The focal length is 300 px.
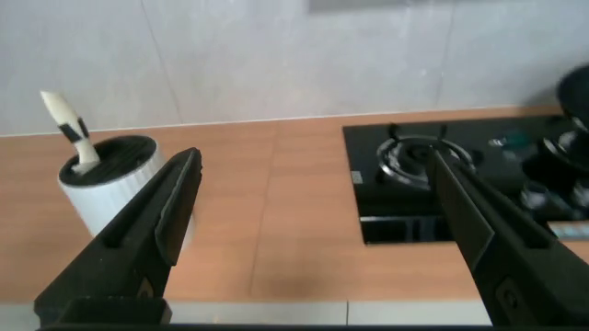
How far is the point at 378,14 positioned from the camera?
76.9 cm

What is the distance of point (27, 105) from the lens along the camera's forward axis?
98.3 cm

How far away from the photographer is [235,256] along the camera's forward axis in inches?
21.61

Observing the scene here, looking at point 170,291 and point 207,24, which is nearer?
point 170,291

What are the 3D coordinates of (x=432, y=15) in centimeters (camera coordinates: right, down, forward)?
(35.6, -38.4, 76.8)

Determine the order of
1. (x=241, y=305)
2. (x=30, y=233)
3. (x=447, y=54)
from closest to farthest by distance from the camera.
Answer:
(x=241, y=305)
(x=30, y=233)
(x=447, y=54)

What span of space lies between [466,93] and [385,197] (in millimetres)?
505

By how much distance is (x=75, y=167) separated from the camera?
0.459m

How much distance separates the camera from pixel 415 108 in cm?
93.5

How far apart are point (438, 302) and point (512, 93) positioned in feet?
2.443

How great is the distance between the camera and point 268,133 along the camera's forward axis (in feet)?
2.893

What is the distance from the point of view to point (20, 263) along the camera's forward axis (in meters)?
0.572

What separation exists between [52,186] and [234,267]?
55.8 centimetres

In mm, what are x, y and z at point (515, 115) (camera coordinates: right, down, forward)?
(652, -145, 877)

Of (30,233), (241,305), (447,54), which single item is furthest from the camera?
(447,54)

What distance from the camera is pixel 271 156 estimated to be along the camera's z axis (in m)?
0.789

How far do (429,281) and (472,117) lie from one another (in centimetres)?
60.5

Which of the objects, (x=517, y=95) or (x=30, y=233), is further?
(x=517, y=95)

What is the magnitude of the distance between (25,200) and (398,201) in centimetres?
86.8

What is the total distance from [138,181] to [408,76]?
2.496 feet

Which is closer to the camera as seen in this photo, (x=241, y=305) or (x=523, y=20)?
(x=241, y=305)

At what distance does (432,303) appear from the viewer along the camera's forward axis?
1.543 ft

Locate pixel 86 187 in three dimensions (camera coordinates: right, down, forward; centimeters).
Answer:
(-28.5, 3.1, 41.4)
